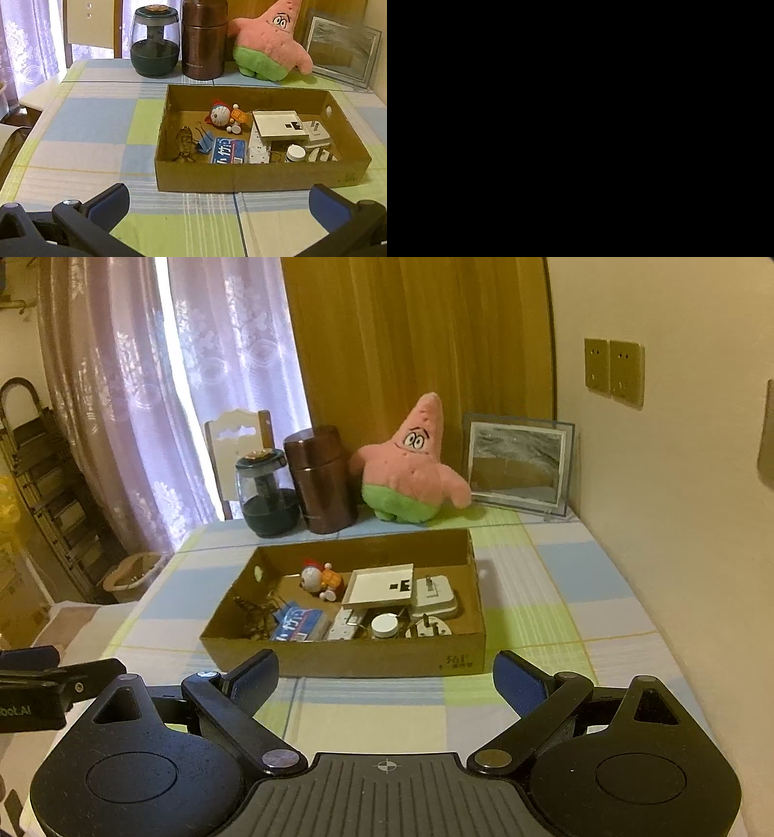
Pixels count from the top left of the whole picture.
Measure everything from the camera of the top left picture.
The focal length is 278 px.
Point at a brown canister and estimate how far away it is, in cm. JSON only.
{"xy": [204, 38], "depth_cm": 62.2}
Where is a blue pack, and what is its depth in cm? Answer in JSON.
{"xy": [229, 151], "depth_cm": 43.5}
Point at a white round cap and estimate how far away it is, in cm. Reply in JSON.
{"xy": [294, 151], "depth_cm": 44.4}
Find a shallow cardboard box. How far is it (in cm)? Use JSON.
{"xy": [257, 179], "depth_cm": 39.1}
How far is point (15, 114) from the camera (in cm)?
158.0
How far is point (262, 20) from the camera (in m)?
0.661
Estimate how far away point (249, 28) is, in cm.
65.5
